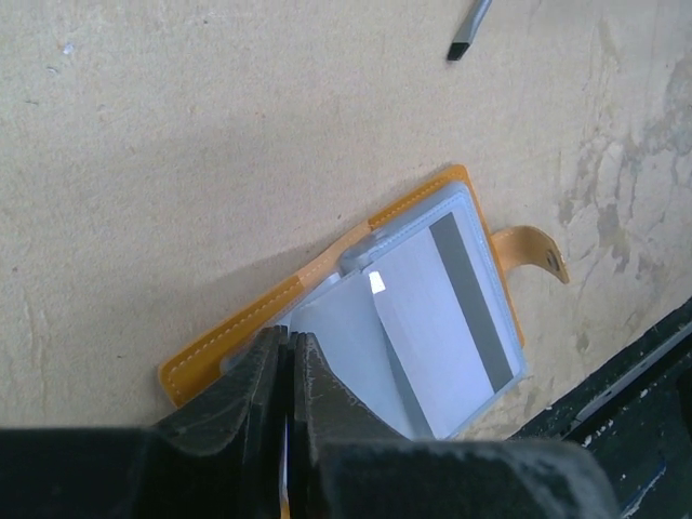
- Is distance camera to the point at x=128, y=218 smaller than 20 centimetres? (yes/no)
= yes
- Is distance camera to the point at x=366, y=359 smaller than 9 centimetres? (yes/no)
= no
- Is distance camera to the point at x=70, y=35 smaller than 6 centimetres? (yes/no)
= no
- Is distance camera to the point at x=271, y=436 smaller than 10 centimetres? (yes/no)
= yes
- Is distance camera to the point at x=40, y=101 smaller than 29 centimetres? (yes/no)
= yes
